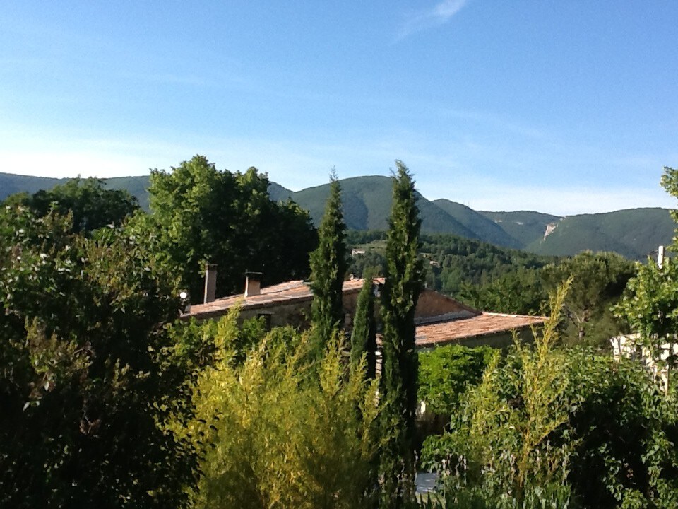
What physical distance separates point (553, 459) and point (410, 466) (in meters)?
2.23

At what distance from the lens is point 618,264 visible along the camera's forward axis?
28.9 meters

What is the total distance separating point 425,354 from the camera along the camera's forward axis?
674 inches

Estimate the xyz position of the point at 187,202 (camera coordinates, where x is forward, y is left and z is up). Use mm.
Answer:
(34469, 8241, 2824)

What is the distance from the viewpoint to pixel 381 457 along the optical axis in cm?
845

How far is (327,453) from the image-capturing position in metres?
5.41

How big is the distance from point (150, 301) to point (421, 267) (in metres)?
8.77

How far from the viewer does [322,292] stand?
48.6ft

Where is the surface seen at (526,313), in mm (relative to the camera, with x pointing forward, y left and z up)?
(46875, -13871, -4363)

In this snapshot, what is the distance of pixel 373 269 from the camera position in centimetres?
1494

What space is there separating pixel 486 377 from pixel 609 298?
22.4 metres

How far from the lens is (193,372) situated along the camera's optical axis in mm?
4895

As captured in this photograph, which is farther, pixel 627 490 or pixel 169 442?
pixel 627 490

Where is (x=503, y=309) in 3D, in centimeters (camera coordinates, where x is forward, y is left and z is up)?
(5031, -1304, -435)

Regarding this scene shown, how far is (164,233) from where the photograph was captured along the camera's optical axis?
3347 centimetres

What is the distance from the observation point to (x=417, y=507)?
6633 millimetres

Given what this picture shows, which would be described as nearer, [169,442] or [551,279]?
[169,442]

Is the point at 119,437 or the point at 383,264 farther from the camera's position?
the point at 383,264

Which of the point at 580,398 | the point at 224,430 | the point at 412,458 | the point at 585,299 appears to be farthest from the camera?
the point at 585,299

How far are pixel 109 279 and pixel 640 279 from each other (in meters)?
6.85

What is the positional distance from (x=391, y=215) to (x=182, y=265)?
869 inches

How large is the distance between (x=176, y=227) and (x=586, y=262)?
799 inches

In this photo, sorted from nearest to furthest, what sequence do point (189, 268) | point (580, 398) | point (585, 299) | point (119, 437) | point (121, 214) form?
point (119, 437) → point (580, 398) → point (585, 299) → point (189, 268) → point (121, 214)
